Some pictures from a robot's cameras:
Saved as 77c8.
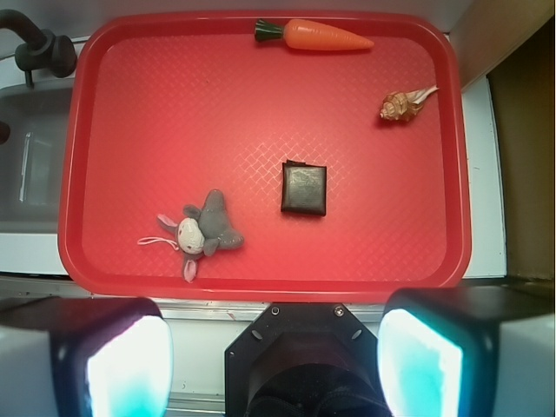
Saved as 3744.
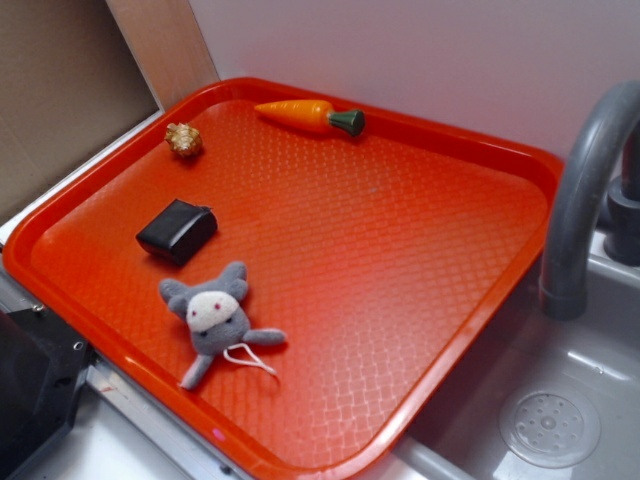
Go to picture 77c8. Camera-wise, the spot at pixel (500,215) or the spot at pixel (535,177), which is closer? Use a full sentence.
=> Between the spot at pixel (500,215) and the spot at pixel (535,177), the one more in the foreground is the spot at pixel (535,177).
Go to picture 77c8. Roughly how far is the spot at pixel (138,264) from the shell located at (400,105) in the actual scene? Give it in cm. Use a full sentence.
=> The straight-line distance between the spot at pixel (138,264) and the shell located at (400,105) is 30.7cm.
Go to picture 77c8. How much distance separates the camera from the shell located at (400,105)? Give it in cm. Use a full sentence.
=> The shell located at (400,105) appears at a camera distance of 27.4cm.
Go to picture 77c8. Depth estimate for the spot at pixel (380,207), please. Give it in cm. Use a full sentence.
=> From where the picture was taken, the spot at pixel (380,207) is about 29.1cm away.
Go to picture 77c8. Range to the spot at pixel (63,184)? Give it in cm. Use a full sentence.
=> The distance between the lens and the spot at pixel (63,184) is 28.7cm.
